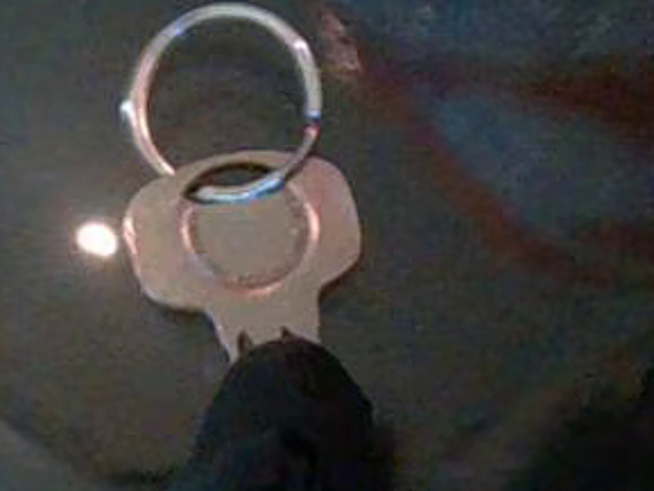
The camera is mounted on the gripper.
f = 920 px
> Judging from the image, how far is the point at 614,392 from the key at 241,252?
About 5 cm.
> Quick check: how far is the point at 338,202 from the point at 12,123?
About 4 cm.
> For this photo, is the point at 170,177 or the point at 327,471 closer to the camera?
The point at 327,471.
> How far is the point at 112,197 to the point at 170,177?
About 1 cm.
